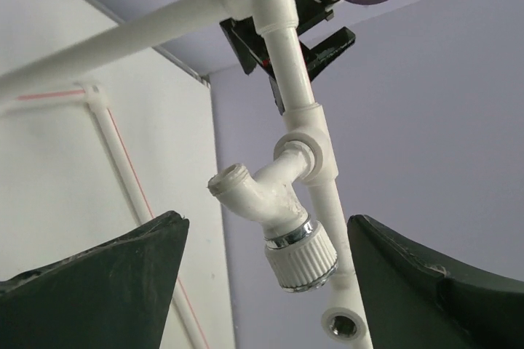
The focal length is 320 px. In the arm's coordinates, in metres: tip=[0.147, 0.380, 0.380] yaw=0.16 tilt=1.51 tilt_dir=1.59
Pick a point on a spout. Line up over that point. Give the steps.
Spout: at (226, 180)
Spot straight below the gripper: (257, 213)
Gap right in the picture ≈ -0.021 m
Gap up in the picture ≈ 0.007 m
Picture right, in the arm's axes = (cos(yaw), sin(yaw)) = (cos(0.16), sin(0.16)) = (0.987, 0.159)
Picture up, in the arm's axes = (-sin(yaw), cos(yaw)) = (-0.159, 0.987)
Move = gap right × picture right + gap up × picture up = -0.021 × (0.987, 0.159) + 0.007 × (-0.159, 0.987) = (-0.022, 0.004) m
Goal = tip + move = (0.147, 0.380) + (-0.022, 0.004) = (0.125, 0.384) m
Distance to move = √((-0.022)² + 0.004²) = 0.022 m
Lined up to begin with (within 0.02 m)? 0.022 ≥ 0.02, so no
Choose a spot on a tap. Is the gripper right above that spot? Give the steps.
Tap: at (275, 198)
Spot straight below the gripper: (257, 213)
Gap right in the picture ≈ 0.009 m
Gap up in the picture ≈ 0.010 m
Picture right, in the arm's axes = (cos(yaw), sin(yaw)) = (cos(0.16), sin(0.16)) = (0.987, 0.159)
Picture up, in the arm's axes = (-sin(yaw), cos(yaw)) = (-0.159, 0.987)
Move = gap right × picture right + gap up × picture up = 0.009 × (0.987, 0.159) + 0.010 × (-0.159, 0.987) = (0.007, 0.011) m
Goal = tip + move = (0.147, 0.380) + (0.007, 0.011) = (0.154, 0.391) m
Distance to move = √(0.007² + 0.011²) = 0.013 m
Lined up (within 0.02 m)? 0.013 < 0.02, so yes
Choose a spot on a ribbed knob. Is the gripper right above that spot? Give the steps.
Ribbed knob: at (302, 260)
Spot straight below the gripper: (257, 213)
Gap right in the picture ≈ 0.033 m
Gap up in the picture ≈ -0.016 m
Picture right, in the arm's axes = (cos(yaw), sin(yaw)) = (cos(0.16), sin(0.16)) = (0.987, 0.159)
Picture up, in the arm's axes = (-sin(yaw), cos(yaw)) = (-0.159, 0.987)
Move = gap right × picture right + gap up × picture up = 0.033 × (0.987, 0.159) + (-0.016) × (-0.159, 0.987) = (0.035, -0.011) m
Goal = tip + move = (0.147, 0.380) + (0.035, -0.011) = (0.182, 0.369) m
Distance to move = √(0.035² + (-0.011)²) = 0.037 m
Lined up (within 0.02 m)? 0.037 ≥ 0.02, so no
